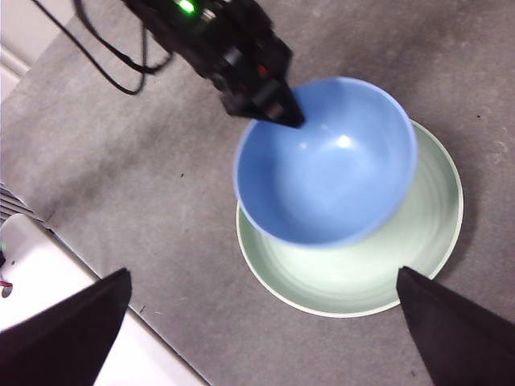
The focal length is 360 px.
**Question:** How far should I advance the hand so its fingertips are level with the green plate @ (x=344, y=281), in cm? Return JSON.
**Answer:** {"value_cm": 15.8}

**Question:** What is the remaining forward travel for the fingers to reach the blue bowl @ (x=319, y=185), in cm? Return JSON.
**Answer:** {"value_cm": 20.3}

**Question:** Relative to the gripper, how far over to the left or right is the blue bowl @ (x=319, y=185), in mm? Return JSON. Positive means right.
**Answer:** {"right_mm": 49}

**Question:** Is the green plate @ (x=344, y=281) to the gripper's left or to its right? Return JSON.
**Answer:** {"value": "right"}

